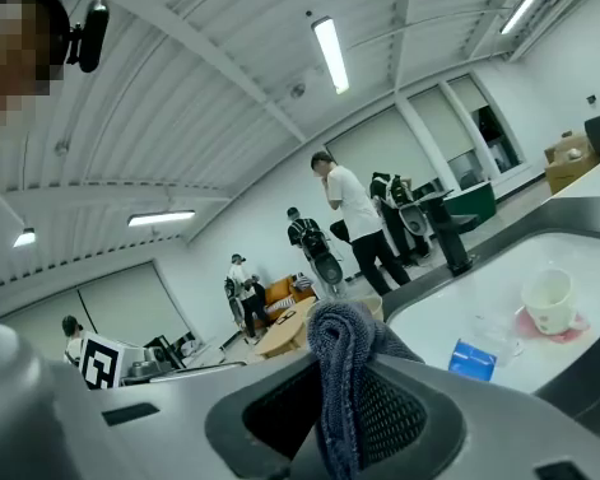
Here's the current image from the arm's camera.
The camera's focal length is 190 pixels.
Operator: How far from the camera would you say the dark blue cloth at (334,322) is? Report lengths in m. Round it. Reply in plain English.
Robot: The dark blue cloth at (334,322) sits about 0.1 m away.
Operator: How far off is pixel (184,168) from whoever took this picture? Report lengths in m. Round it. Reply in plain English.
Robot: Approximately 2.6 m.
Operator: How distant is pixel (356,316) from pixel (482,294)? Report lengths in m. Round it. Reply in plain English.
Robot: Best guess: 0.4 m.
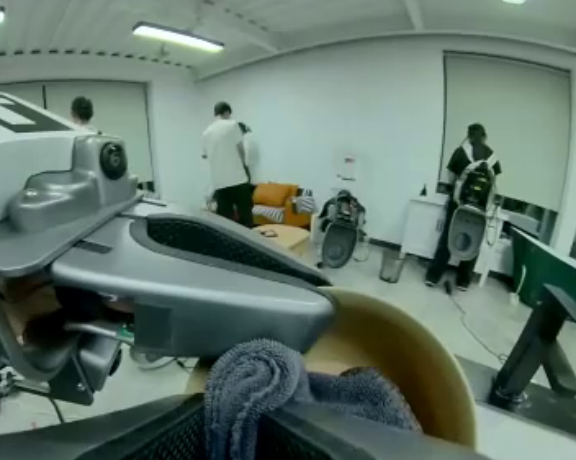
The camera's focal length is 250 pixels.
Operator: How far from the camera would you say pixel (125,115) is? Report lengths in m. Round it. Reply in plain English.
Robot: Pixel (125,115) sits about 3.5 m away.
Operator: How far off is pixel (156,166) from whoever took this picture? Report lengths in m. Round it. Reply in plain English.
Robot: Approximately 4.1 m.
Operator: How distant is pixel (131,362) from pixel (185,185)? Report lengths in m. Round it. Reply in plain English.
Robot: Best guess: 3.9 m.
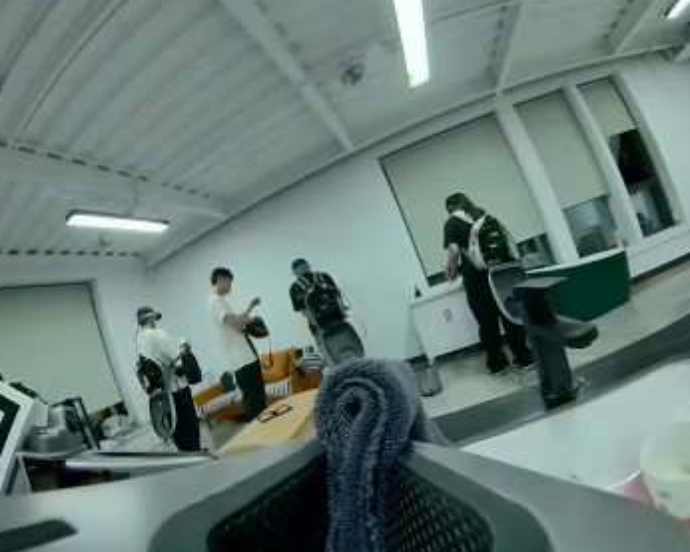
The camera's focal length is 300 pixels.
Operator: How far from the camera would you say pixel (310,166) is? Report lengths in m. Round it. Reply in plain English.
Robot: Pixel (310,166) sits about 3.6 m away.
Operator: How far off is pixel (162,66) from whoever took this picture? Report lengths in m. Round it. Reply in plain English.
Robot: Approximately 1.6 m.
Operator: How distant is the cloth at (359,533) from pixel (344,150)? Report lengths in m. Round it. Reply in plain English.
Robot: Best guess: 3.8 m.
